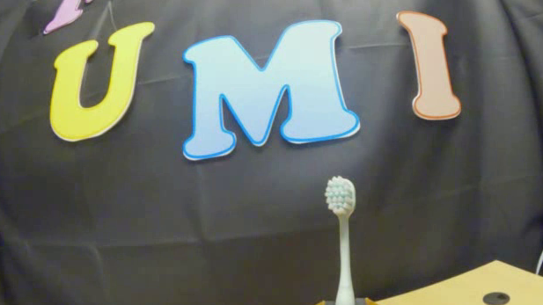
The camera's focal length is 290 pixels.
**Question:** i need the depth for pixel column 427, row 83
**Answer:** The depth is 24.4 inches.

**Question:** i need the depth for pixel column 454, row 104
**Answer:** The depth is 24.1 inches.

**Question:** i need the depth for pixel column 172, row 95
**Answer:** The depth is 25.0 inches.

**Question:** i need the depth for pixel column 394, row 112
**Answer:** The depth is 24.1 inches.

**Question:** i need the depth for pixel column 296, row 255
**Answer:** The depth is 23.0 inches.

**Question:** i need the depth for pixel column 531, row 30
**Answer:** The depth is 21.4 inches.

